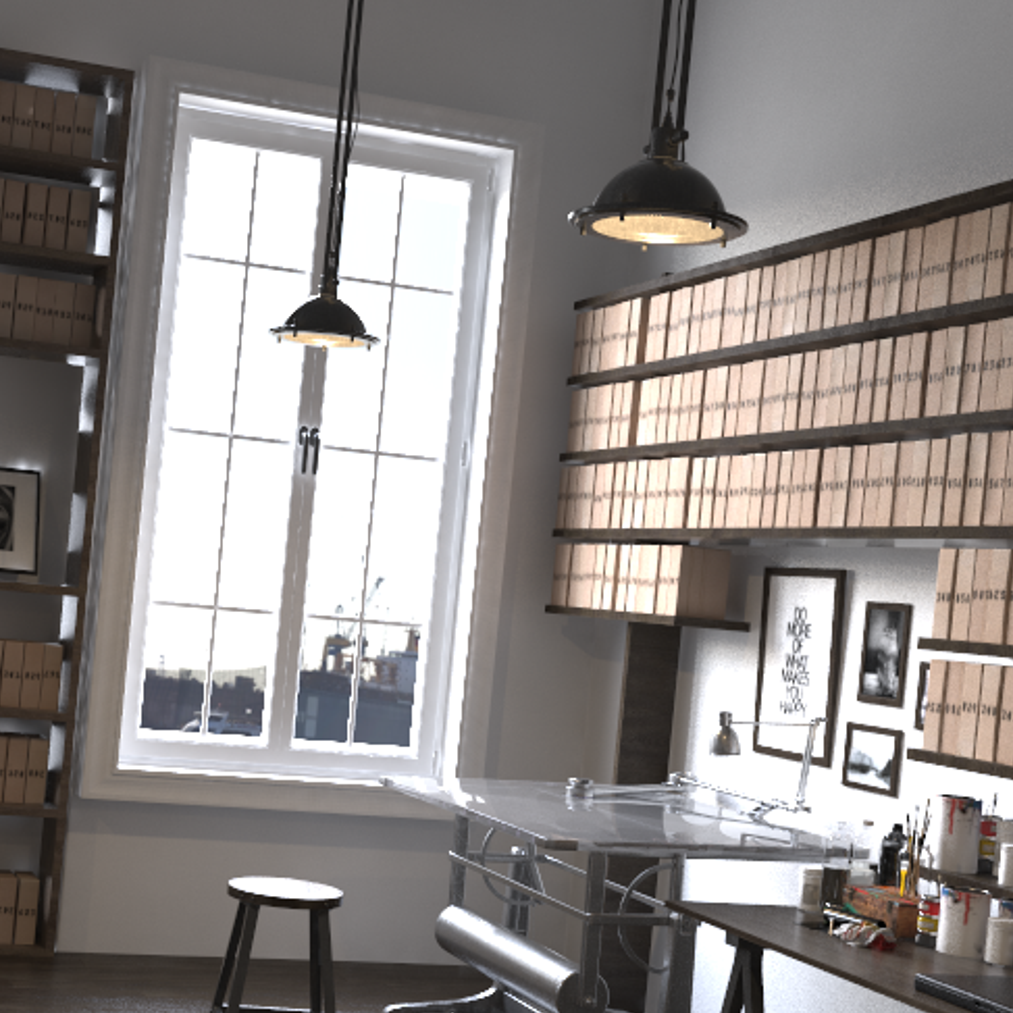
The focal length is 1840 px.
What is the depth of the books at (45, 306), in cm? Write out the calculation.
Endpoints: (49, 279), (45, 342)
Actual size: about 21.8 cm
Size in pixels = sqrt((49 - 45)^2 + (342 - 279)^2) = 63 px
Depth = focal length * actual size / size in pixels = 1840 * 21.8 / 63 = 636.7 cm
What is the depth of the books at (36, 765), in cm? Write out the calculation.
Endpoints: (39, 735), (33, 804)
Actual size: about 24.1 cm
Size in pixels = sqrt((39 - 33)^2 + (804 - 735)^2) = 69 px
Depth = focal length * actual size / size in pixels = 1840 * 24.1 / 69 = 642.7 cm
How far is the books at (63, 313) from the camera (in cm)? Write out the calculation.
Endpoints: (66, 281), (59, 344)
Actual size: about 21.6 cm
Size in pixels = sqrt((66 - 59)^2 + (344 - 281)^2) = 63 px
Depth = focal length * actual size / size in pixels = 1840 * 21.6 / 63 = 630.9 cm
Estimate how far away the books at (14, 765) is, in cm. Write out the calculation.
Endpoints: (18, 734), (14, 804)
Actual size: about 24.1 cm
Size in pixels = sqrt((18 - 14)^2 + (804 - 734)^2) = 70 px
Depth = focal length * actual size / size in pixels = 1840 * 24.1 / 70 = 633.5 cm
